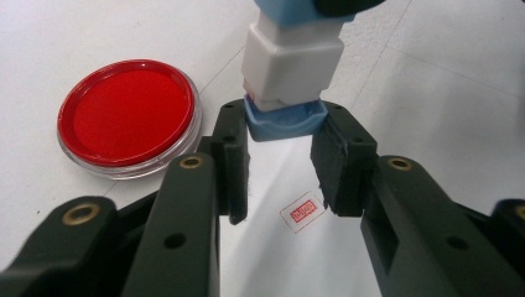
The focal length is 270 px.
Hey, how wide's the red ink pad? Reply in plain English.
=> About 3.1 inches.
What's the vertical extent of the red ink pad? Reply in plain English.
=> It's 0.6 inches tall.
